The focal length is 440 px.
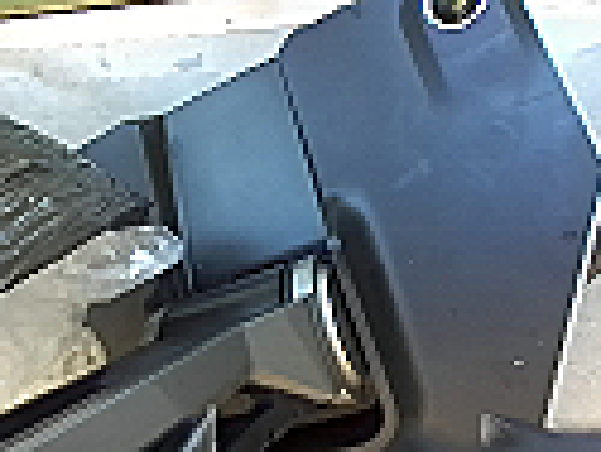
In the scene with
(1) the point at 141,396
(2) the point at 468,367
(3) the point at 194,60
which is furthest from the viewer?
(3) the point at 194,60

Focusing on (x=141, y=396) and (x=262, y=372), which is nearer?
(x=141, y=396)

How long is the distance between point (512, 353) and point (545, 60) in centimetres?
25.1

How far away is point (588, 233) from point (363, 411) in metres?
0.239

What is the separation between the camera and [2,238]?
0.795 ft

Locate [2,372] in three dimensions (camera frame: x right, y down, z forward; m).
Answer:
(-0.197, 0.097, 0.283)

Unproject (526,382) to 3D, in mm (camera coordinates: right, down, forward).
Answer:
(186, 129, 362)

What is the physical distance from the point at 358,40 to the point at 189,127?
0.242 metres

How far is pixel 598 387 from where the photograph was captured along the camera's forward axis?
23.36 inches

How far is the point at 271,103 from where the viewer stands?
19.78 inches

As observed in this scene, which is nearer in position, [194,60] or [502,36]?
[502,36]

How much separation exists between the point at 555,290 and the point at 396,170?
0.549ft

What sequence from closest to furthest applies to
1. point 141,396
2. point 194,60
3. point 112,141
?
point 141,396, point 112,141, point 194,60

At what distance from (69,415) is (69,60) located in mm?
956

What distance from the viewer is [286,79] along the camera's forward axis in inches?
18.66

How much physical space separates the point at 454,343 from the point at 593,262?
0.131 meters

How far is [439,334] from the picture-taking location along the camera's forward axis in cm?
38.4

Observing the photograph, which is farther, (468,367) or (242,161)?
(242,161)

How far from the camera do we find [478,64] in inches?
15.53

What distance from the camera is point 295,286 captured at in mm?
342

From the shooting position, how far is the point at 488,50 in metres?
0.392

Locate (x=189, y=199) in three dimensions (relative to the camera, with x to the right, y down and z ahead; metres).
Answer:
(-0.141, -0.034, 0.550)

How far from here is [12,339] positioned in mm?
286
